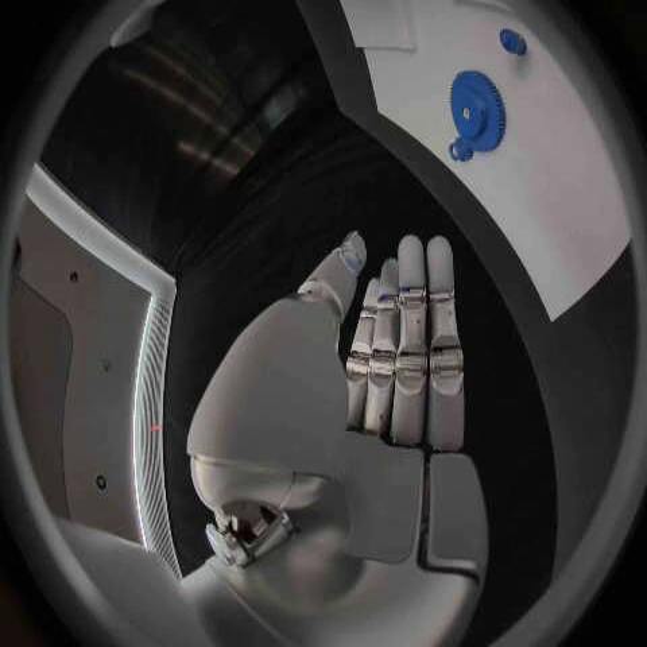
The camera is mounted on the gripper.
the depth at the spot at pixel (162, 317)?
118.2 centimeters
Estimate depth: the spot at pixel (183, 197).
95.1 centimeters
How far do you reckon the spot at pixel (162, 317) is from the spot at pixel (183, 197)?
81.0 centimeters
Estimate the distance between the camera and the spot at pixel (263, 228).
101.6 centimeters
What's the distance from my viewpoint to the spot at pixel (365, 221)?
75.0 centimeters
Distance between the spot at pixel (365, 221) and the spot at pixel (272, 134) please
80.5 centimeters
depth from camera for the spot at pixel (189, 201)
99.2 centimeters
How far away from the viewer does the spot at pixel (210, 294) sit?
107.8 centimeters
